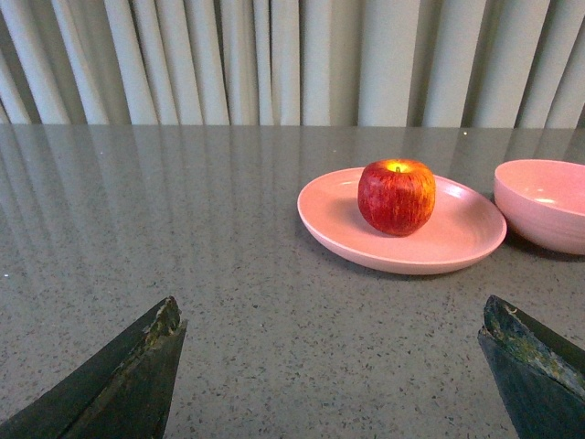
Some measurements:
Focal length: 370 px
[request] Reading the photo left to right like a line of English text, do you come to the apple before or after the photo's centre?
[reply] after
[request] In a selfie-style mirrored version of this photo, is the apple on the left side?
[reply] yes
